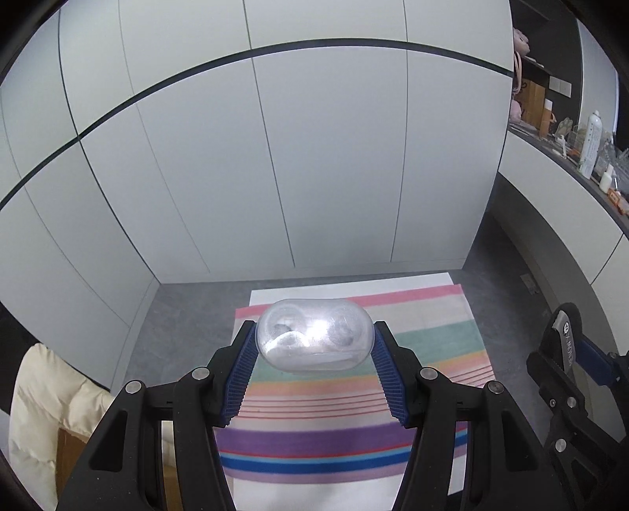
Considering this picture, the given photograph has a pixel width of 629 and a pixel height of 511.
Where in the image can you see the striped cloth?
(433, 338)

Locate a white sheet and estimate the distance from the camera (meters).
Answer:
(354, 285), 0.605 meters

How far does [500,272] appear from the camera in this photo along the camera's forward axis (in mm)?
1095

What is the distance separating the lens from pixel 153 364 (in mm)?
940

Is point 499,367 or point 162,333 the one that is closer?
point 499,367

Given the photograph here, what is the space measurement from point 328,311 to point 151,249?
1.33 m

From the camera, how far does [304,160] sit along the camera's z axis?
776 millimetres

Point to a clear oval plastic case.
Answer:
(313, 334)

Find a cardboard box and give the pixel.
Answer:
[69, 455]

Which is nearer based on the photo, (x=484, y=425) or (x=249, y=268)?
(x=484, y=425)

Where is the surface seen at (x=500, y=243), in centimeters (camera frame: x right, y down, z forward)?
(123.9, -15.2, 124.6)

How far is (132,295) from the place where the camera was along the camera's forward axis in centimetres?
105.6

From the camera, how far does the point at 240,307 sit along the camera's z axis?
1.14m

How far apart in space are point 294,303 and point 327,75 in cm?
73.6

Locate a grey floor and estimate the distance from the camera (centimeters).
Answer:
(189,315), 113.3 centimeters

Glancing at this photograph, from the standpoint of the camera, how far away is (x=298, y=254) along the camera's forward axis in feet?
3.63

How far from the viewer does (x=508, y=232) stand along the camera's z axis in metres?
1.29

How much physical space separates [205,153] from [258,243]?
1.528 ft

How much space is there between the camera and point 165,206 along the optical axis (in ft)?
2.97

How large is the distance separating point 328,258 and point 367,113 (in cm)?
66.6

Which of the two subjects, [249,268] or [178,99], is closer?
[178,99]

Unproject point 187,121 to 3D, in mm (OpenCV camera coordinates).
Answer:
(-432, -502, 645)
